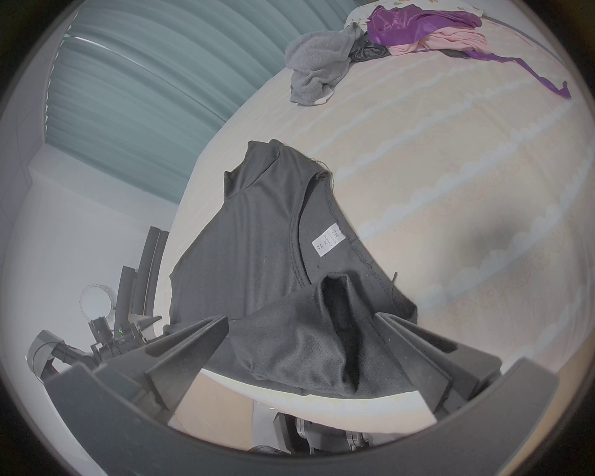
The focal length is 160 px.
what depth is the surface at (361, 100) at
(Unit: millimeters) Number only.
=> 200
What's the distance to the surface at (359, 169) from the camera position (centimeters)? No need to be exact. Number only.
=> 17
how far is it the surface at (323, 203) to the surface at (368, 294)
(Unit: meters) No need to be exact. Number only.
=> 0.11
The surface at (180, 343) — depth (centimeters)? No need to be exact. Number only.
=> 5
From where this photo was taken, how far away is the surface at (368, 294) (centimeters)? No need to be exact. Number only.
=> 12
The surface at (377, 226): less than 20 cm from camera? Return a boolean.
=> true
